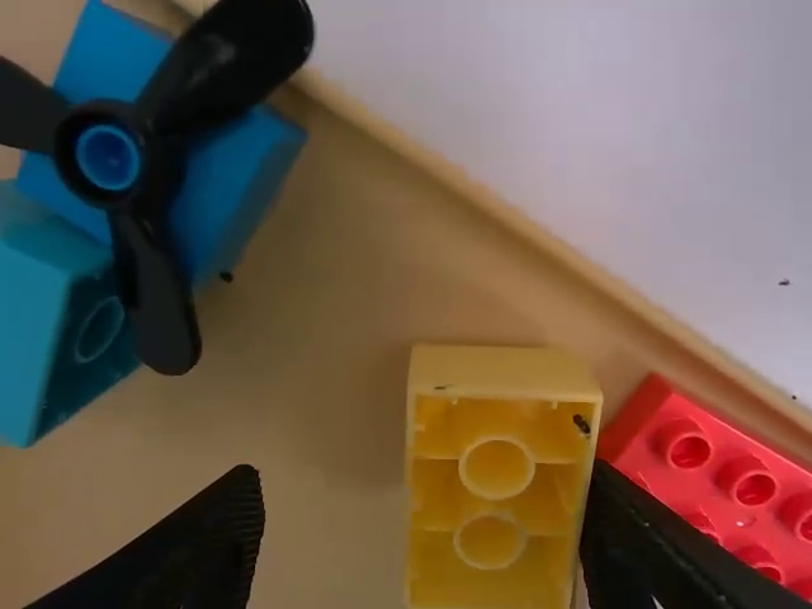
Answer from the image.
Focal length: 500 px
Using the wrist camera's axes, express the position of the studded red block @ column 731, row 476 relative to the wooden tray @ column 338, row 305 as left/right, up/down and forward/back distances. Answer in centimetres. Count right and up and forward as positive. Answer in JSON.

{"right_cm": 8, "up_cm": -3, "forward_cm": 0}

On which side of the teal block @ column 39, row 317 does the gripper appear in the picture, right or left? Answer in JSON.

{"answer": "right"}

Horizontally in the photo, is the path from the wooden tray @ column 338, row 305 to the blue block @ column 95, row 57 to the right or to the left? Answer in JSON.

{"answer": "left"}

To reach the black propeller, which way would the yellow block @ column 494, row 476 need to slide across the image, right or left? Answer in JSON.

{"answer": "left"}

The direction from the blue block @ column 95, row 57 to the wooden tray @ column 338, row 305 in the image: down or up? Answer in JSON.

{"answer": "down"}

